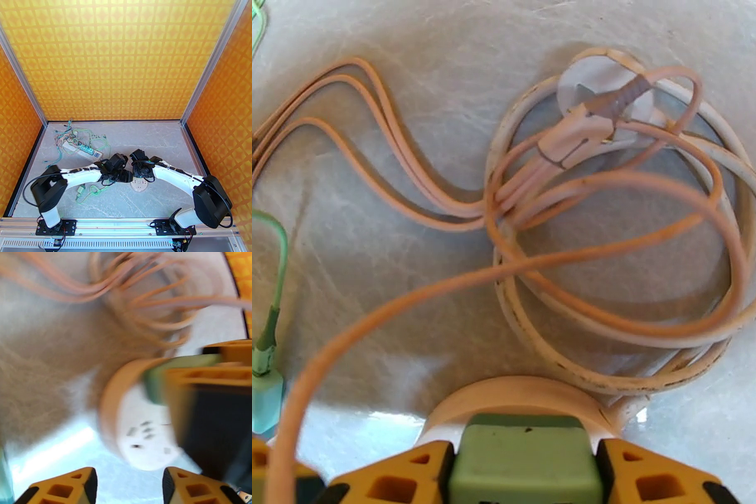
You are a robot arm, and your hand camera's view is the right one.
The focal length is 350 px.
Does the spot at (591, 293) appear closer to the camera than the green plug located at (525, 447) in this picture?
(A) No
(B) Yes
=> A
Does the round white socket located at (513, 397) appear closer to the camera than the spot at (333, 471) in this picture?
(A) Yes
(B) No
=> A
Does the spot at (682, 365) appear closer to the camera than the spot at (364, 256) in this picture?
(A) No
(B) Yes
=> B
Tell me the distance from the camera to the spot at (413, 404).
(A) 10.1 centimetres
(B) 7.0 centimetres
(C) 14.6 centimetres
=> C
